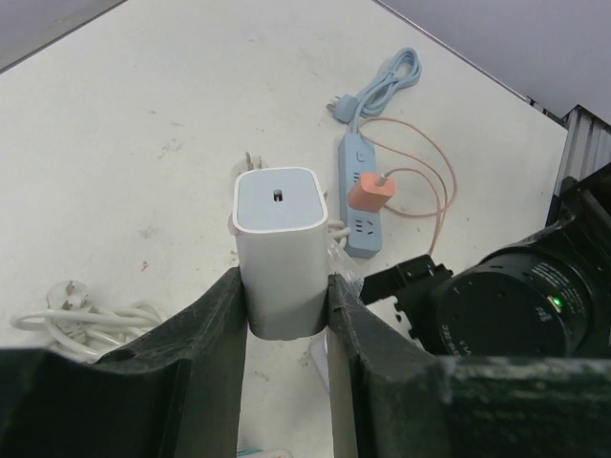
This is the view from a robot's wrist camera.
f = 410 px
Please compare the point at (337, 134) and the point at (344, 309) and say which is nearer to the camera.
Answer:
The point at (344, 309).
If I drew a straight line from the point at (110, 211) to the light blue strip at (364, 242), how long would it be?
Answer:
Approx. 28.6 centimeters.
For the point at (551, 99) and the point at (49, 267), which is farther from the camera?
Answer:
The point at (551, 99).
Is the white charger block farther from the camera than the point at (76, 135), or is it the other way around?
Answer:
The point at (76, 135).
